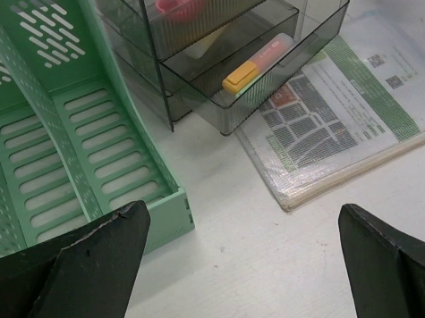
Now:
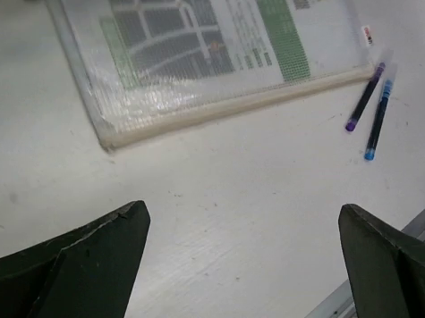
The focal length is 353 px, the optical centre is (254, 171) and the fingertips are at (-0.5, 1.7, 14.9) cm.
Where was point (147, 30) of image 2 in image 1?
[294, 135]
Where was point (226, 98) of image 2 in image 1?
[356, 162]
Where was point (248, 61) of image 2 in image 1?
[366, 134]
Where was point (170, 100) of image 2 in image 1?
[318, 172]
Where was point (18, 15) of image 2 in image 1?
[223, 145]
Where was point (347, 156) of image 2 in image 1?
out of view
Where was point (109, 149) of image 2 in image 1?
[288, 210]
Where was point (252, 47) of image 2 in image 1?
[367, 124]
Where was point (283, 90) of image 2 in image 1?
[399, 146]
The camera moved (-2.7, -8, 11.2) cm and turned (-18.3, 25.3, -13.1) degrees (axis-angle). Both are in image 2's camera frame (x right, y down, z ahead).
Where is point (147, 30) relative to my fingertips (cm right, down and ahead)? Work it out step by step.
Match in image 1: (294, 135)
Lens distortion: small
Without the rotation = (294, 135) rotated by (18.3, -25.3, 13.1) degrees = (153, 0)
Shift in y = 0 - 30 = -30 px
Pixels from centre = 0 - 171 = -171 px
Depth = (focal length · move down - pixels from centre · move ahead) / shift = (353 · (-8) - (-171) · 11.2) / (-30) = (-2824 - (-1915.2)) / (-30) = -908.8 / (-30) = 30.3 cm
Right of the camera ≈ -9.3 cm
Down from the camera ≈ -12.2 cm
Offset = (right, down, depth) - fingertips = (-9.3, -12.2, 30.3) - (-0.5, 1.7, 14.9) = (-8.8, -13.9, 15.4) cm
Between the fingers? no
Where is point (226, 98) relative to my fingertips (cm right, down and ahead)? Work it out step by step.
Match in image 1: (356, 162)
Lens distortion: small
Without the rotation = (356, 162) rotated by (18.3, -25.3, 13.1) degrees = (211, 52)
Shift in y = 52 - 98 = -46 px
Pixels from centre = 52 - 171 = -119 px
Depth = (focal length · move down - pixels from centre · move ahead) / shift = (353 · (-8) - (-119) · 11.2) / (-46) = (-2824 - (-1332.8)) / (-46) = -1491.2 / (-46) = 32.4 cm
Right of the camera = (x - centre x) · depth / focal length = (226 - 254) · 32.4 / 353 = -2.6 cm
Down from the camera = (y - centre y) · depth / focal length = (98 - 171) · 32.4 / 353 = -6.7 cm
Offset = (right, down, depth) - fingertips = (-2.6, -6.7, 32.4) - (-0.5, 1.7, 14.9) = (-2.1, -8.4, 17.5) cm
Between the fingers? no
